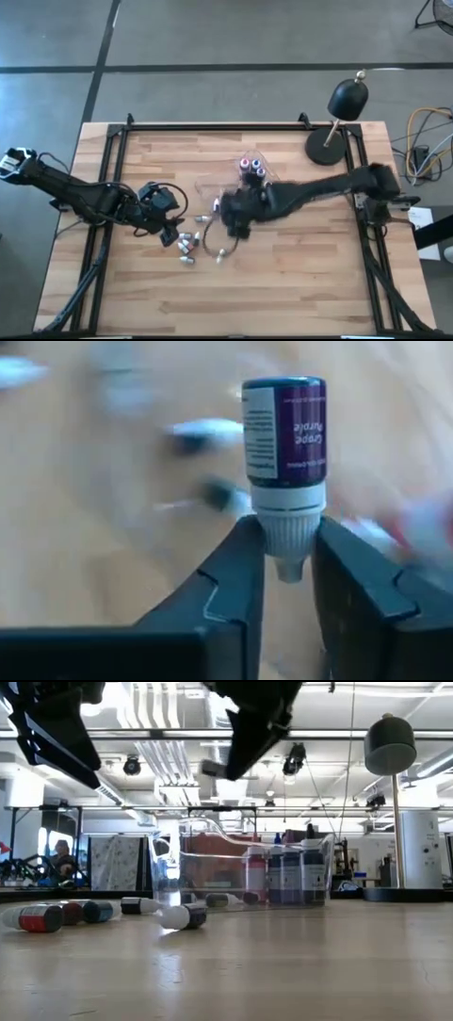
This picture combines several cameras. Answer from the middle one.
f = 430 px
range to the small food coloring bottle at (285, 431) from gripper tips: 32 millimetres.
